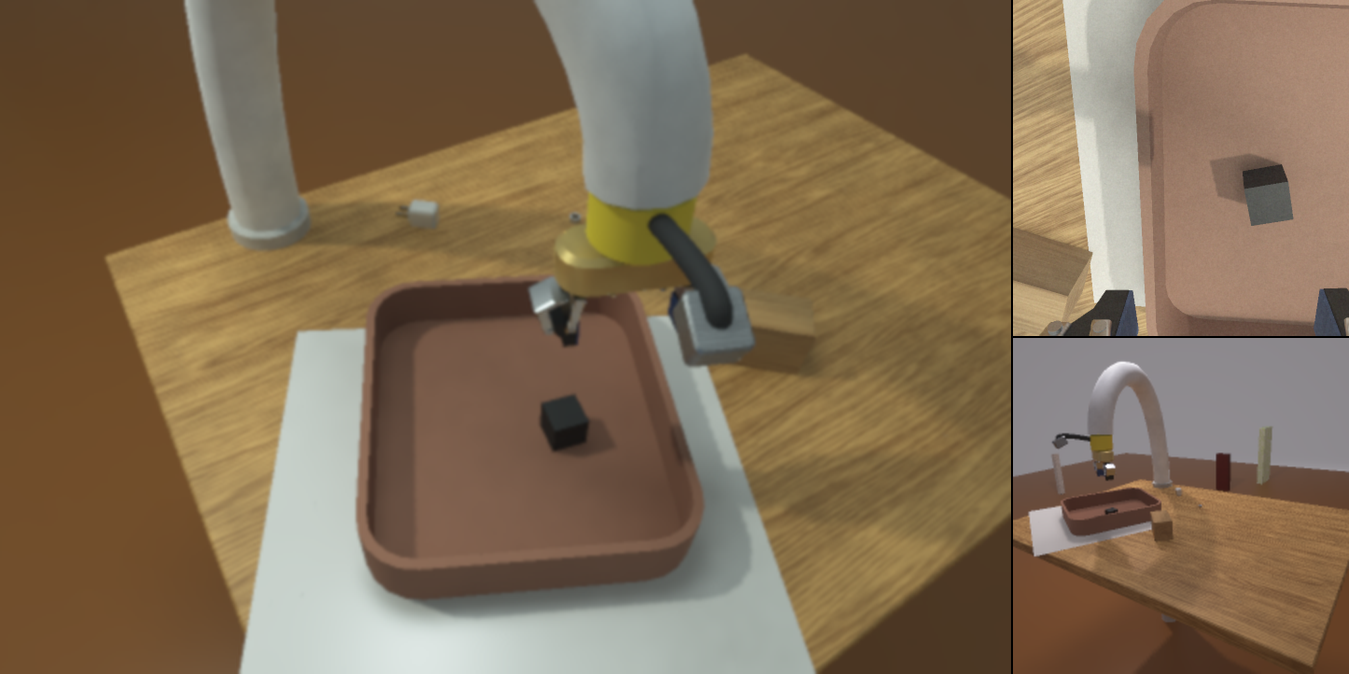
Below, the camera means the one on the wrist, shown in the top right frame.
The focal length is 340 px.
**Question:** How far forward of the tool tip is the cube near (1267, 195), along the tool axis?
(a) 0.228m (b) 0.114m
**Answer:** b

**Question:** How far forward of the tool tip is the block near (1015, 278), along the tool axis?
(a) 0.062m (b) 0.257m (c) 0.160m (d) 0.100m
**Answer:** d

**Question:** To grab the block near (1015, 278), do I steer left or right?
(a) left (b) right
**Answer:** a

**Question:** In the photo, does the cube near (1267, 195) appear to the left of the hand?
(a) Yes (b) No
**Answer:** b

